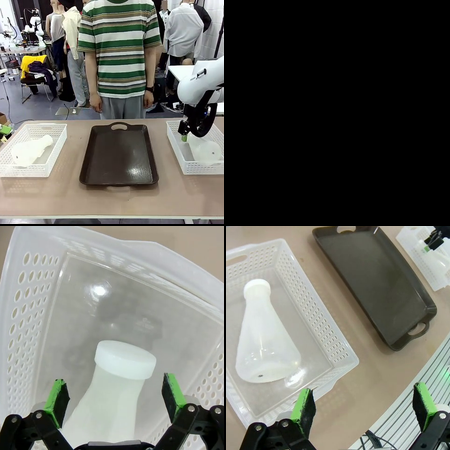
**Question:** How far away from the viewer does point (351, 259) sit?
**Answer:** Around 484mm.

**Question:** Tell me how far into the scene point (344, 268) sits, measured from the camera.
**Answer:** Around 463mm.

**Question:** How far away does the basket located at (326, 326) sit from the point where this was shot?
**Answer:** Around 328mm.

